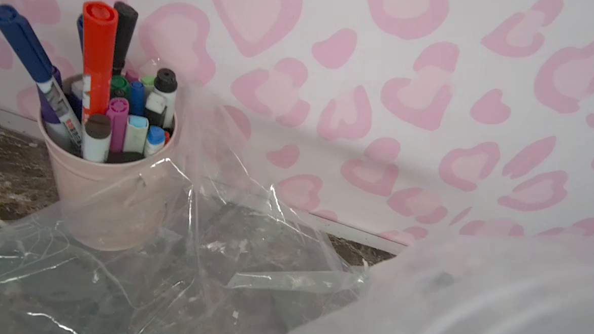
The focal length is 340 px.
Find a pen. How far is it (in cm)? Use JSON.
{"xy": [99, 13], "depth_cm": 17.2}
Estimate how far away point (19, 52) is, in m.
0.183
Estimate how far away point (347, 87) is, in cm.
31.7
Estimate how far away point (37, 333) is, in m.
0.259
